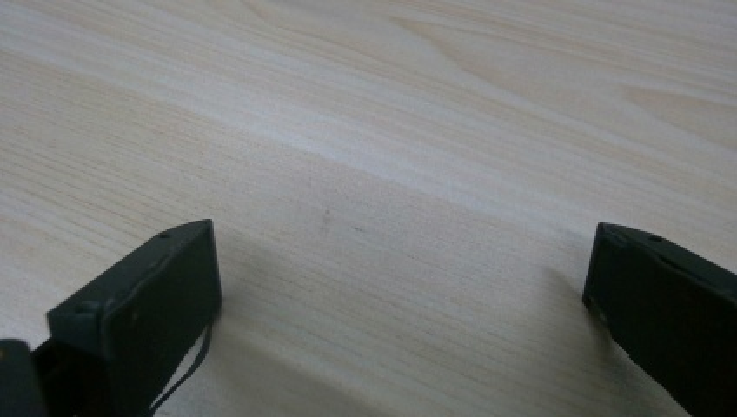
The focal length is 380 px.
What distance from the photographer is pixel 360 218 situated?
130mm

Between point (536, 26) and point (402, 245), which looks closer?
point (402, 245)

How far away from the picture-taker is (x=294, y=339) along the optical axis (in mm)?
113

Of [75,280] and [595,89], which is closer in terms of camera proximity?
[75,280]

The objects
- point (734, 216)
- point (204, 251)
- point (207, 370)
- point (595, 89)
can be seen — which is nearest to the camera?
point (204, 251)

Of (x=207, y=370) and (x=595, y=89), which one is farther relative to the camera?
(x=595, y=89)

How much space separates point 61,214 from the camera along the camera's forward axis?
0.132 m

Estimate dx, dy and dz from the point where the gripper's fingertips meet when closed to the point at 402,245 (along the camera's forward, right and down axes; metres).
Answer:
(0.013, 0.003, 0.006)

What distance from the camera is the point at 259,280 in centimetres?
12.1

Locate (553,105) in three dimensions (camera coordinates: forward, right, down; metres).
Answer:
(0.152, 0.075, -0.042)

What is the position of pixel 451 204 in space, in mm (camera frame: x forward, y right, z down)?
(132, 29, -1)

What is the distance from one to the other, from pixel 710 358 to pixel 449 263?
0.068m

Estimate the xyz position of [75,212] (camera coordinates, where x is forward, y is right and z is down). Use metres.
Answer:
(0.132, -0.103, 0.002)

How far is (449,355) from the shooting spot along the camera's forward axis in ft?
0.364

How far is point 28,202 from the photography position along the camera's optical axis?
0.440 feet

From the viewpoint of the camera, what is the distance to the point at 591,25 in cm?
17.4

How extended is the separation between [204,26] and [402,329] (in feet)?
0.526

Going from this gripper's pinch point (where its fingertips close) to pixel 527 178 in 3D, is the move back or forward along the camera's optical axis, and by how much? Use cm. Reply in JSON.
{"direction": "forward", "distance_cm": 2.5}

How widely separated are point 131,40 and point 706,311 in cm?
21.7

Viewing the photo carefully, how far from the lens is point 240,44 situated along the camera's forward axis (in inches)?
6.64

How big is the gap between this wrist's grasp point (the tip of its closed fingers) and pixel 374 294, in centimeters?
2.3

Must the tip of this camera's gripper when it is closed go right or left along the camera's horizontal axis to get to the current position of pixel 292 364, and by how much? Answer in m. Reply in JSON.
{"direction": "left", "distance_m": 0.031}

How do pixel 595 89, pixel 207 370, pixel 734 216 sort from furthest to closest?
pixel 595 89 > pixel 734 216 > pixel 207 370

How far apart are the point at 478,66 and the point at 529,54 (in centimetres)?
2.4

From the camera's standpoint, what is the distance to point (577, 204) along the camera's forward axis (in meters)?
0.132

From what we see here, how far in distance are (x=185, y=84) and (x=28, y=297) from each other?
9.5 cm

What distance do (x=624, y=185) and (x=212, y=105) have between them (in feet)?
0.526
